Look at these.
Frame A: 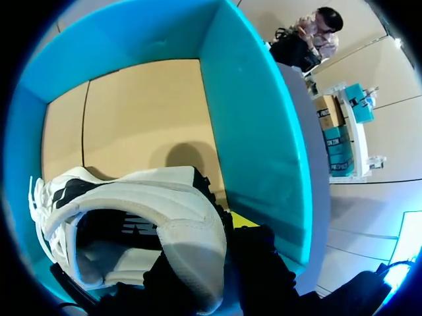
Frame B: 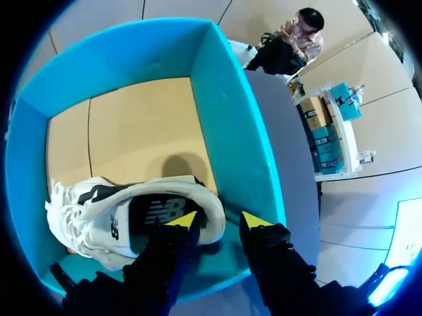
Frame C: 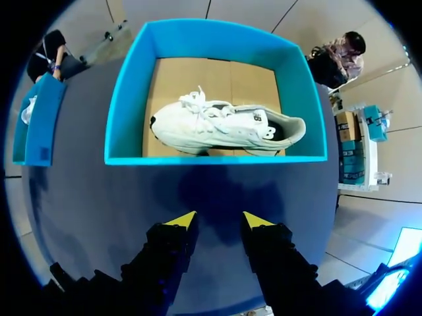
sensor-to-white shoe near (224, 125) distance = 0.20m
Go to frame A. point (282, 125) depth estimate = 0.08m
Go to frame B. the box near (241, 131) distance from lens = 0.14m
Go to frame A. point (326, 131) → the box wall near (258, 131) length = 1.22m
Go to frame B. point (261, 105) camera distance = 0.31m
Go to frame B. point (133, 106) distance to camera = 0.19m
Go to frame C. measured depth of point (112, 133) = 0.15m
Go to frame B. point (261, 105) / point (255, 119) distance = 0.23m
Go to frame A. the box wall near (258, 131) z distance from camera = 0.11m
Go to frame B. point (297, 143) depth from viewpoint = 0.34m
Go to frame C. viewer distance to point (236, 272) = 0.31m
